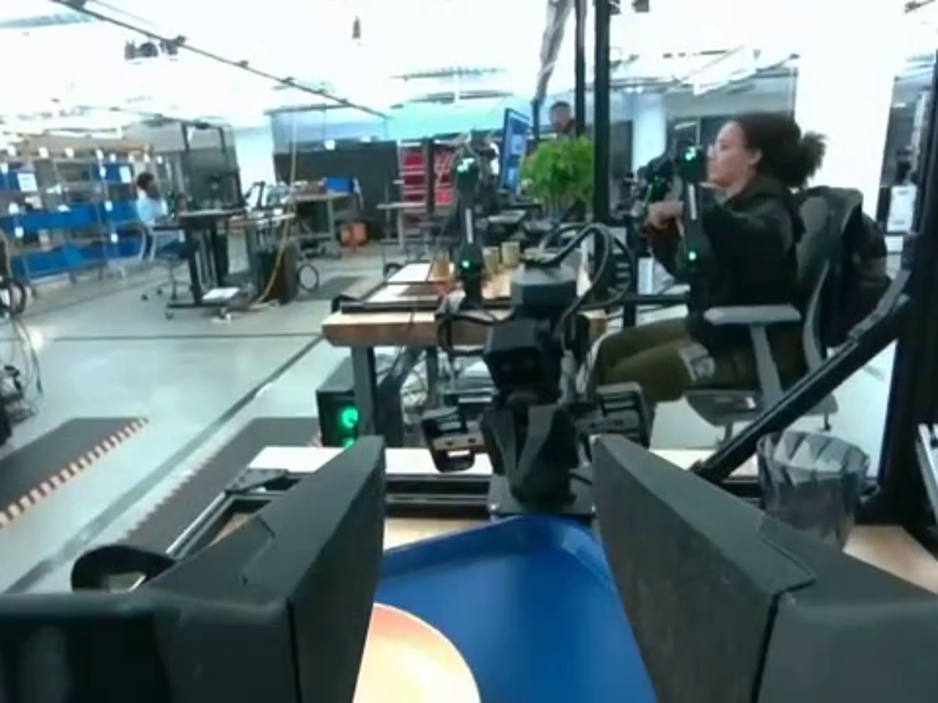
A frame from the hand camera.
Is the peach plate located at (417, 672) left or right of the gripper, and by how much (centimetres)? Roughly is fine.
left: 3 centimetres

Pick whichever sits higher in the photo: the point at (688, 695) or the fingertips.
the fingertips

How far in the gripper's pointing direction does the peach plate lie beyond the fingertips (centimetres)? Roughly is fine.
~27 centimetres

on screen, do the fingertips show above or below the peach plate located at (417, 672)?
above

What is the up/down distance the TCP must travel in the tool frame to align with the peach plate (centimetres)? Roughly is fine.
down: 33 centimetres

